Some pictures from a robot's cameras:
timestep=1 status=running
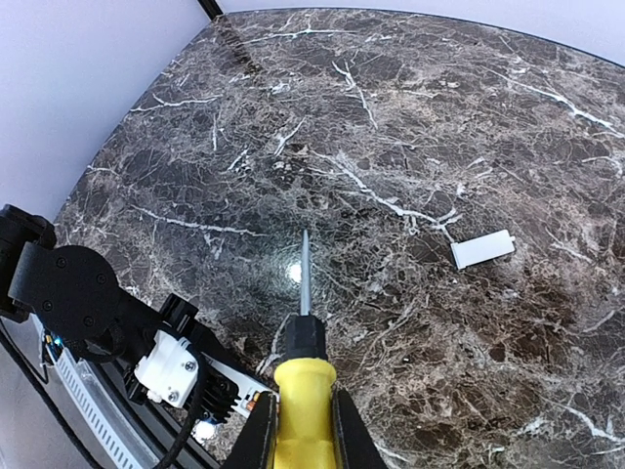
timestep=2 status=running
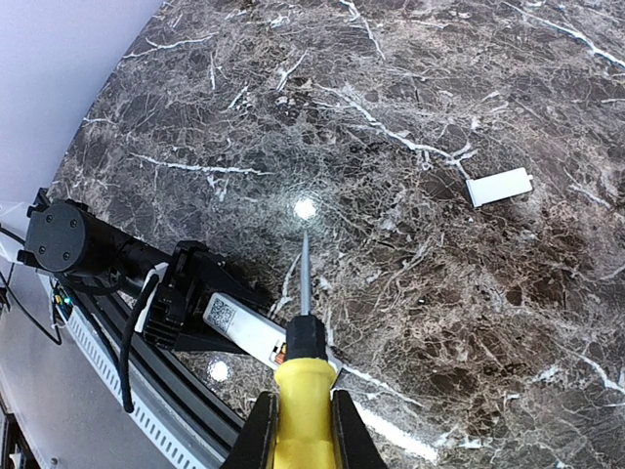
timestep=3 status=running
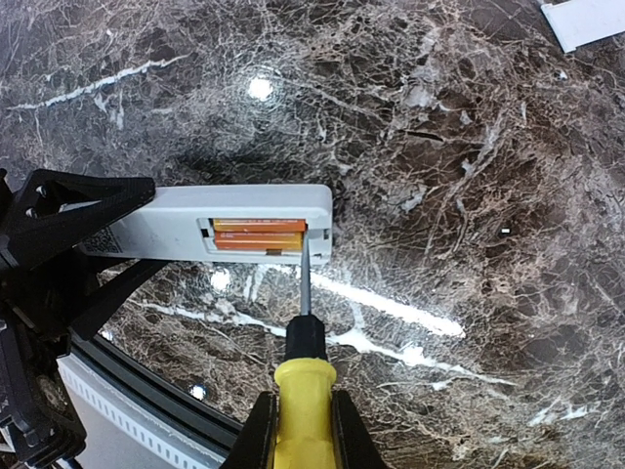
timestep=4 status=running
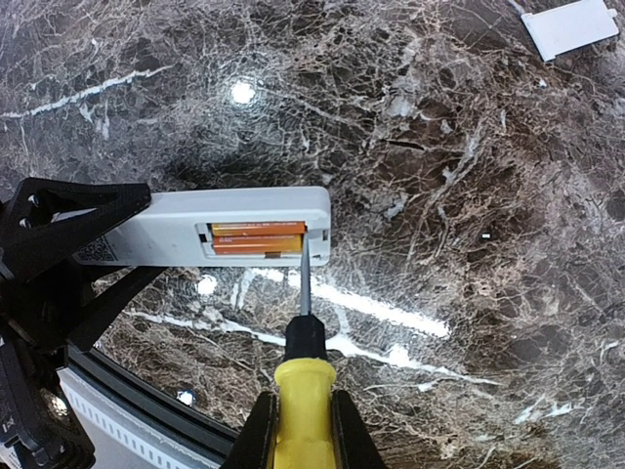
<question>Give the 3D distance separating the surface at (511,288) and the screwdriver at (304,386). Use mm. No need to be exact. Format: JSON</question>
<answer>{"value_mm": 129}</answer>
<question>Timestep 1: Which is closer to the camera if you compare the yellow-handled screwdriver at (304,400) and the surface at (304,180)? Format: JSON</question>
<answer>{"value": "yellow-handled screwdriver at (304,400)"}</answer>
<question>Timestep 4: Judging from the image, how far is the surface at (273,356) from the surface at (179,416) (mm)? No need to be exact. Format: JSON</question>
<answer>{"value_mm": 123}</answer>
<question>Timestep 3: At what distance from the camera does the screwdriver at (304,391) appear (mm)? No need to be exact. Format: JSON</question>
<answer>{"value_mm": 86}</answer>
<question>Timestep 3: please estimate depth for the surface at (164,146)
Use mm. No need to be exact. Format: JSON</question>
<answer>{"value_mm": 194}</answer>
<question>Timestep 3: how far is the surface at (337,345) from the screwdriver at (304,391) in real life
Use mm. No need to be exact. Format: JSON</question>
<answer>{"value_mm": 104}</answer>
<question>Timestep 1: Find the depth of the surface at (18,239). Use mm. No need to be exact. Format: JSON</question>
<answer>{"value_mm": 192}</answer>
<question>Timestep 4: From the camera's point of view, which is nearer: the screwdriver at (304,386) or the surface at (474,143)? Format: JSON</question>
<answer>{"value": "screwdriver at (304,386)"}</answer>
